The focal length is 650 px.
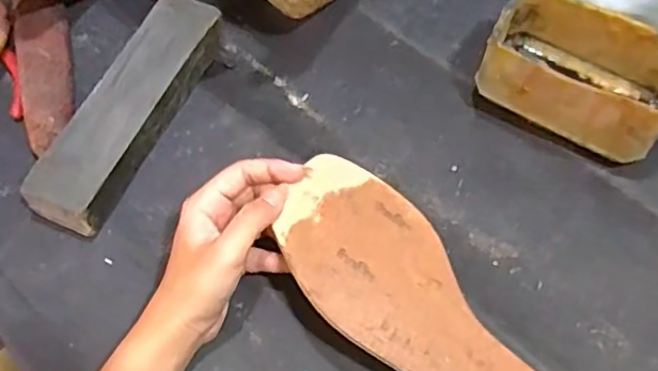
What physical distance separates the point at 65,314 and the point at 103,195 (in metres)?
0.081

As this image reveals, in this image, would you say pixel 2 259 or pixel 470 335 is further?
pixel 2 259

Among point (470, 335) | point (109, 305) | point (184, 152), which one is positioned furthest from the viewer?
point (184, 152)

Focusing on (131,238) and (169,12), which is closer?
(131,238)

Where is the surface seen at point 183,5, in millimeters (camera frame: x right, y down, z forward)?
(-111, -137, 492)

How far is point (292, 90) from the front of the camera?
1.792 feet

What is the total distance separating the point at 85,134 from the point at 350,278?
20.6 cm

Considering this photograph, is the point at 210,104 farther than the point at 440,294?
Yes

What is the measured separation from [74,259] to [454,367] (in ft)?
0.825

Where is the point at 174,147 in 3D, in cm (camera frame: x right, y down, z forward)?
(-11.3, -2.8, 47.3)

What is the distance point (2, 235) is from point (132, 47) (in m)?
0.163

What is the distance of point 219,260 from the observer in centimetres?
35.9

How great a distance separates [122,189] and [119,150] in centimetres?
3.3

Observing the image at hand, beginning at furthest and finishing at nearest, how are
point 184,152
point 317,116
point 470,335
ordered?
point 317,116, point 184,152, point 470,335

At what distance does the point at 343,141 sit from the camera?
522 millimetres

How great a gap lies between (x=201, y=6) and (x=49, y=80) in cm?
12.8

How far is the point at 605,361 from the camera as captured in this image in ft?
1.417

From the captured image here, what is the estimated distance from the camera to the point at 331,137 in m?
0.524

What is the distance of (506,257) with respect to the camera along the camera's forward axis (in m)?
0.473

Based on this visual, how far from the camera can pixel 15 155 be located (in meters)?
0.462

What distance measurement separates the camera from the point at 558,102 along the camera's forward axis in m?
0.438

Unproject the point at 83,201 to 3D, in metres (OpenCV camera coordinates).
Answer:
(-0.159, 0.010, 0.412)

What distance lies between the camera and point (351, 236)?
384mm
